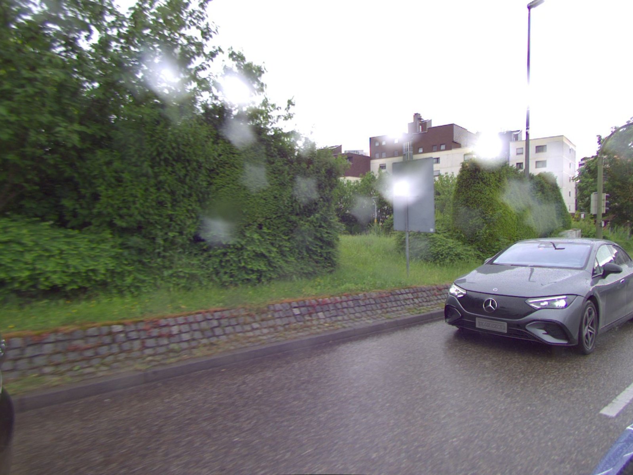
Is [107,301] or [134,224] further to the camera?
[134,224]

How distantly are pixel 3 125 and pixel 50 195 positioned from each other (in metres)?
1.35

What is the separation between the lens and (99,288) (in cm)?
582

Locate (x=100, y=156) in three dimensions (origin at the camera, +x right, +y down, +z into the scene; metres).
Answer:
(-3.30, -1.20, 6.05)

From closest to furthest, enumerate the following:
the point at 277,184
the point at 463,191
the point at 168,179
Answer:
the point at 168,179
the point at 277,184
the point at 463,191

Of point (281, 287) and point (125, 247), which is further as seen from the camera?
point (281, 287)

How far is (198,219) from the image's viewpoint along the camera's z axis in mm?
7046

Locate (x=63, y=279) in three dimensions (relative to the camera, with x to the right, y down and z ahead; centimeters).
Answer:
(-339, 54, 533)

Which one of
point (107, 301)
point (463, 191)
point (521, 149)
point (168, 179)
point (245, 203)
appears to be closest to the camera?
point (107, 301)

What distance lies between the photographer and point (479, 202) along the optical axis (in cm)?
1196

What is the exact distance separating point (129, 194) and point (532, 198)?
1427cm

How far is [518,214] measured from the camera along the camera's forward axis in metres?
12.8

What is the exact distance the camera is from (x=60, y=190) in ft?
20.4

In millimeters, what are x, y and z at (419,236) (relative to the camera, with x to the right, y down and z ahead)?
(3270, -43, 12446)

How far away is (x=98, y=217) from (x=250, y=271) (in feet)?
8.52

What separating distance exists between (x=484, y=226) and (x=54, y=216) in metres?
10.7

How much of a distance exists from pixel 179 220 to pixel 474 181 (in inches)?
362

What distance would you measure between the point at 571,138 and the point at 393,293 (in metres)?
83.1

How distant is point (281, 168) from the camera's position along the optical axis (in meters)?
8.19

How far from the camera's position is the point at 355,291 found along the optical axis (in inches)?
276

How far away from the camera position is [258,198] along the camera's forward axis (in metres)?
7.54

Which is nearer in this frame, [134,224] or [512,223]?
[134,224]

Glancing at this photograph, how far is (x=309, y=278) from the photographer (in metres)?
7.97
